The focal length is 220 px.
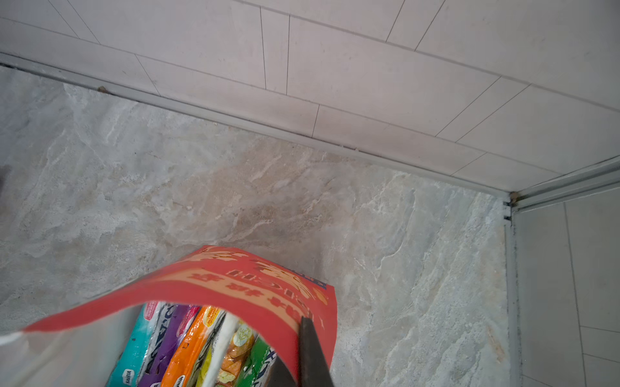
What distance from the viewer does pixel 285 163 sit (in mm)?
428

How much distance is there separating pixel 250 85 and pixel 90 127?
1.041 feet

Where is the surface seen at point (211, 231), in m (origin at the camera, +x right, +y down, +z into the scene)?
(-0.152, 0.038, 0.383)

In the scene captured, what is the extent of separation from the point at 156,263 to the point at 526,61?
563 mm

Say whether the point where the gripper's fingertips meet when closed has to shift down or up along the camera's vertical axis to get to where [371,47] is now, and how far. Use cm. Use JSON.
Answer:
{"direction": "up", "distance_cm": 24.3}

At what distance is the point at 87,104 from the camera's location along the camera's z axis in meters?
0.426

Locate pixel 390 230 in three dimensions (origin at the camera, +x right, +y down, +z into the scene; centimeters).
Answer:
(17.4, 4.0, 41.0)

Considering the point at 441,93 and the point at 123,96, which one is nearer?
the point at 441,93

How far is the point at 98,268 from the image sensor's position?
0.353 m

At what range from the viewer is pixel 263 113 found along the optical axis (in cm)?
44.0

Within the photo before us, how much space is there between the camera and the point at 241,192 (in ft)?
1.330

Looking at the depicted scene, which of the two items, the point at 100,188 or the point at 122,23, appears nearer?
the point at 122,23

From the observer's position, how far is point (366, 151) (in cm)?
46.9

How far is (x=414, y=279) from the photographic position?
0.390 meters

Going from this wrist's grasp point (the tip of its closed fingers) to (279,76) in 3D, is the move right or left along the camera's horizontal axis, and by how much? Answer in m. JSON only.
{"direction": "left", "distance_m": 0.031}

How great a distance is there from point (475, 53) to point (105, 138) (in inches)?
23.41

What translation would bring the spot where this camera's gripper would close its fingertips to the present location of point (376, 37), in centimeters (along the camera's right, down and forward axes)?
(9.5, -24.6, 17.1)

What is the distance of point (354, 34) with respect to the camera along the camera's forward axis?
0.879ft

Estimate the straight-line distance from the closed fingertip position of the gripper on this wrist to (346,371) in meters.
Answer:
0.325

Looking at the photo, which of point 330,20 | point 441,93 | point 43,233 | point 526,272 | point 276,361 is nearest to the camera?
point 276,361

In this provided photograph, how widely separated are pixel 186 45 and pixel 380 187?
40.4 cm

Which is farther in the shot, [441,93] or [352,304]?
[352,304]

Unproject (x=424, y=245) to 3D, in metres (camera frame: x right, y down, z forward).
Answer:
(0.237, 0.066, 0.408)

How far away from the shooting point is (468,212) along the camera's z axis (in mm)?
432

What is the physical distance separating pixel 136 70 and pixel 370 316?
603mm

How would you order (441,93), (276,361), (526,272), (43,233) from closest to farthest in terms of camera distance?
(276,361), (441,93), (43,233), (526,272)

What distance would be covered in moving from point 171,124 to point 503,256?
68.6 cm
